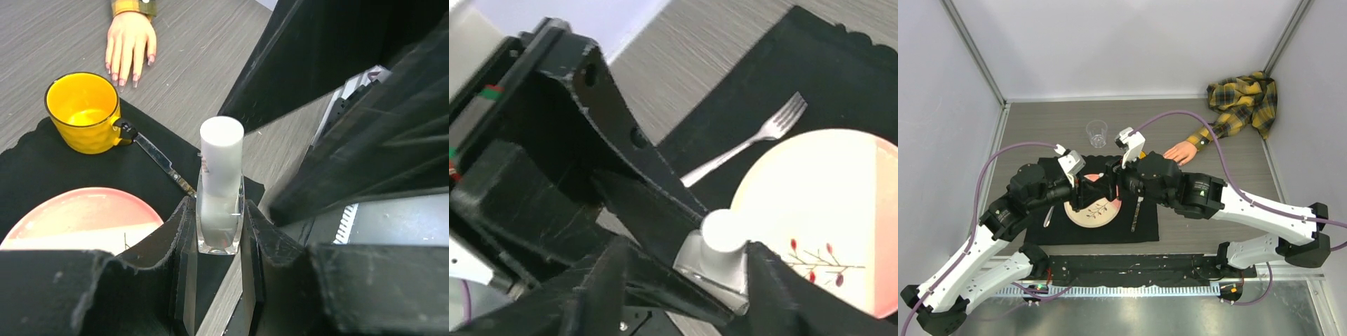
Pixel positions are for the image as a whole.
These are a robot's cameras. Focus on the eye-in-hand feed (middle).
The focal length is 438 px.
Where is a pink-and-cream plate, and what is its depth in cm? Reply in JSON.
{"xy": [848, 211], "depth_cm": 44.3}
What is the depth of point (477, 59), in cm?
13.3
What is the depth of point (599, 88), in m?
0.149
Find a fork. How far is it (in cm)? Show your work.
Pixel: (747, 145)
Opposite edges: (694, 184), (806, 102)
Span in the image = sqrt((806 - 694)**2 + (184 - 102)**2) = 139 px
Real span ~ 16.1 cm
Depth = focal length * real span / span in the image = 438 * 16.1 / 139 = 50.7 cm
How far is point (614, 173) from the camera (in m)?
0.174
